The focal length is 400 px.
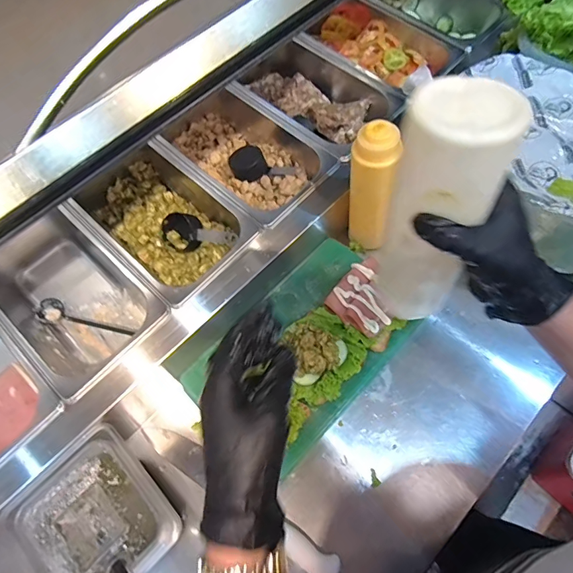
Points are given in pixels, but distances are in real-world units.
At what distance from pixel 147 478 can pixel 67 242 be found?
42.9cm

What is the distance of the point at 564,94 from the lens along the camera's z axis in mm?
602

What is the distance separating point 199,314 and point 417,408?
1.080ft

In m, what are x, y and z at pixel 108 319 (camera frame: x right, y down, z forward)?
(-0.286, 0.054, 0.646)

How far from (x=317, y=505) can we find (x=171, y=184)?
1.853 ft

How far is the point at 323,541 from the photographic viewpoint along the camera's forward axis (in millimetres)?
493

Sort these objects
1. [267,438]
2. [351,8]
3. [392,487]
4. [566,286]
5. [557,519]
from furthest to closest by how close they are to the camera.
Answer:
[557,519] → [351,8] → [392,487] → [566,286] → [267,438]

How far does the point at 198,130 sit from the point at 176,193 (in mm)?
140

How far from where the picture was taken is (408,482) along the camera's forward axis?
522 mm

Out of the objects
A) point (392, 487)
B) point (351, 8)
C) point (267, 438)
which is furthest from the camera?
point (351, 8)

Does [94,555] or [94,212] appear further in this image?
[94,212]

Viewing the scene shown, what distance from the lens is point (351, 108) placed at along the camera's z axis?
72.5 cm

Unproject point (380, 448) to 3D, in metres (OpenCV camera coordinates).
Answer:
(0.127, 0.218, 0.542)

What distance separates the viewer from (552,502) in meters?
1.139

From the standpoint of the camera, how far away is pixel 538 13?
657 mm

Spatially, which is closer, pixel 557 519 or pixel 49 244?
pixel 49 244

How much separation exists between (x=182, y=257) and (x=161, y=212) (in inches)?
4.22

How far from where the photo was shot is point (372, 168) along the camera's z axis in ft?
1.697

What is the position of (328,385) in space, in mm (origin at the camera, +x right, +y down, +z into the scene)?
(55, 129, 524)

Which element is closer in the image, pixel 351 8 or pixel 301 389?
pixel 301 389

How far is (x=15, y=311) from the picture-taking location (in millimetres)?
634

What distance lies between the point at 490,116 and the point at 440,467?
1.416 feet

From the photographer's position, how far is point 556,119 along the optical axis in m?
0.595
